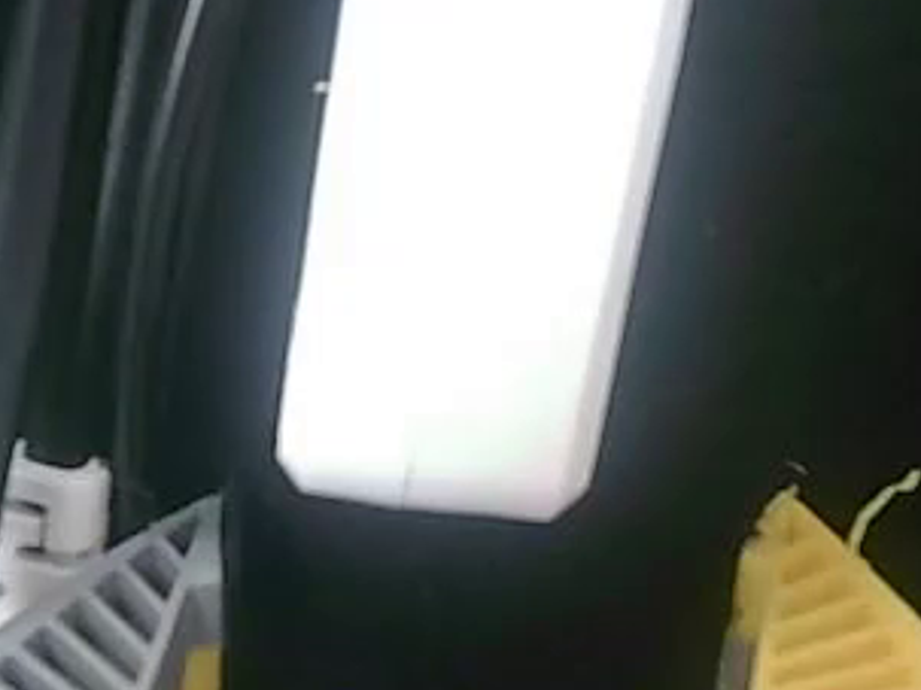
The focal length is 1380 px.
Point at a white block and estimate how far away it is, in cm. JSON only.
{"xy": [481, 126], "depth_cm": 8.2}
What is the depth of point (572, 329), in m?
0.08
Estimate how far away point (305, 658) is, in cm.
12.7
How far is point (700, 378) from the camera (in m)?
0.12
